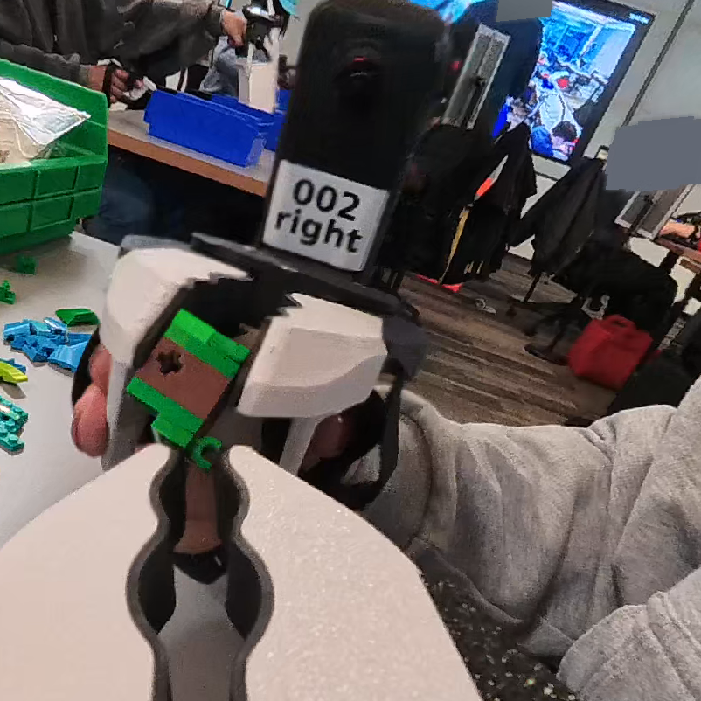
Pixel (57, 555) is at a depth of 3.4 in.
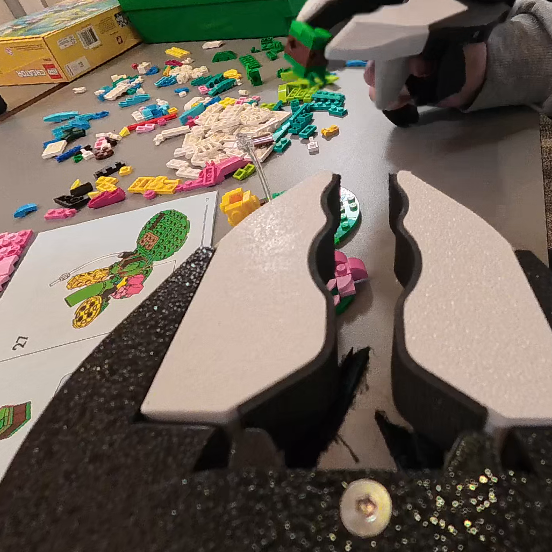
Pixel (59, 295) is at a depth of 11.2 in.
